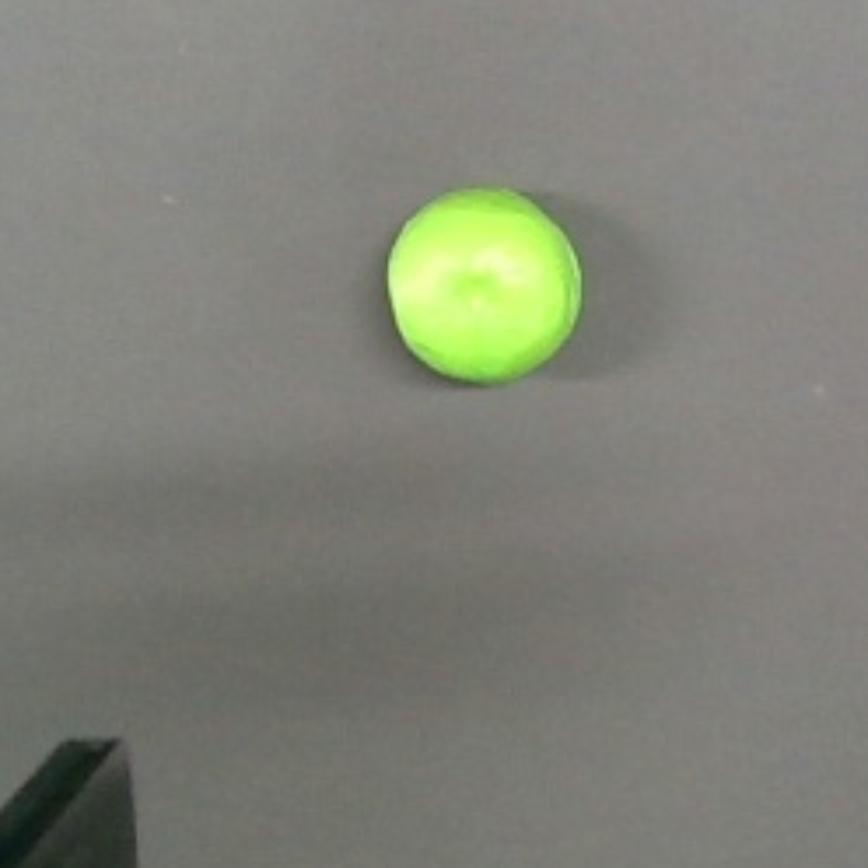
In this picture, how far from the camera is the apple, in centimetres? ~52.0 centimeters
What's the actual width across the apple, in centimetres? ~7.7 centimeters
